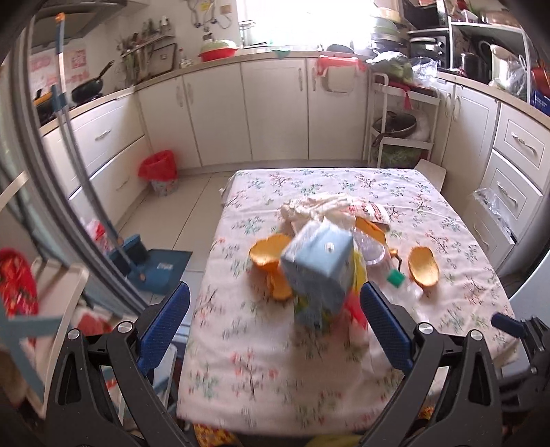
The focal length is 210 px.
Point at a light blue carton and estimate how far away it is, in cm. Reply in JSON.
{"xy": [318, 260], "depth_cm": 14.3}
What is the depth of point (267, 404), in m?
0.15
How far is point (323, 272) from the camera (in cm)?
13.6
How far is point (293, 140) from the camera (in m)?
1.25
